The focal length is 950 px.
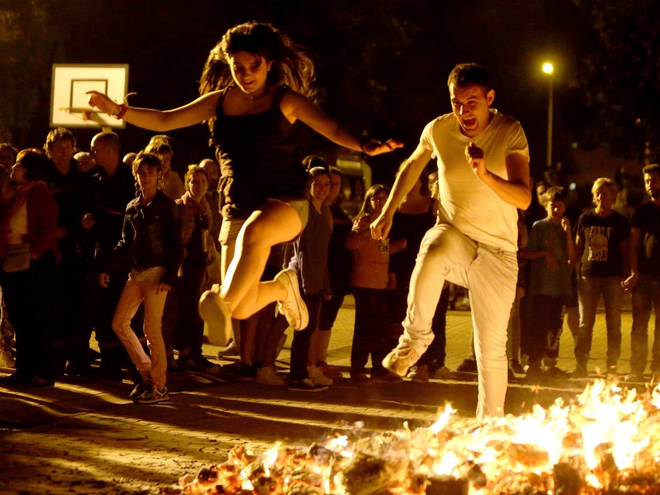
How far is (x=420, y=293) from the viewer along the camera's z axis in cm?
573

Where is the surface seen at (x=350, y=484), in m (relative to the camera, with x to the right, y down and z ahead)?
(0.10, 1.15, 4.59)

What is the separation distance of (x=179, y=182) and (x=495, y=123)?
5475 mm

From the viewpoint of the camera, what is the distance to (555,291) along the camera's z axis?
10.5 meters

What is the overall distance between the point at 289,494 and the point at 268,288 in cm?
161

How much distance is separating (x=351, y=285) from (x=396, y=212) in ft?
3.06

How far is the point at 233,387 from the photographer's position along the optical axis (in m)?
9.29

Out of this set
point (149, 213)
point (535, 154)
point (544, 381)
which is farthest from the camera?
point (535, 154)

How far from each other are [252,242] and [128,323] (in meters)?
2.84

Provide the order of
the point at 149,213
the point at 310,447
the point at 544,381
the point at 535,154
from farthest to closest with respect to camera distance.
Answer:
the point at 535,154 > the point at 544,381 > the point at 149,213 > the point at 310,447

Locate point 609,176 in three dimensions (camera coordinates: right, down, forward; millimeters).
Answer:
(15584, -3969, 53007)

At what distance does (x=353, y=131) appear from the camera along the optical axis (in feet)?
18.4

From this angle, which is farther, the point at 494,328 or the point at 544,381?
the point at 544,381

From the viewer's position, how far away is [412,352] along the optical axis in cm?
559

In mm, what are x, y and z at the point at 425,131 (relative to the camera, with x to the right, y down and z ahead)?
(610, -736, 6031)

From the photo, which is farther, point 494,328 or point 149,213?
point 149,213

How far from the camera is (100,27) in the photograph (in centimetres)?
3054

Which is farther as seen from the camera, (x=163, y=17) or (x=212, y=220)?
(x=163, y=17)

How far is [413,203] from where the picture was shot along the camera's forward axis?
10.0 metres

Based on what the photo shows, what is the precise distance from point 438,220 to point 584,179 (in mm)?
56243

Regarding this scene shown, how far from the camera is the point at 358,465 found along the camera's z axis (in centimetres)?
465

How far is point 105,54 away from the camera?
99.7 ft

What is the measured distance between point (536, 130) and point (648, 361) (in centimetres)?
3084
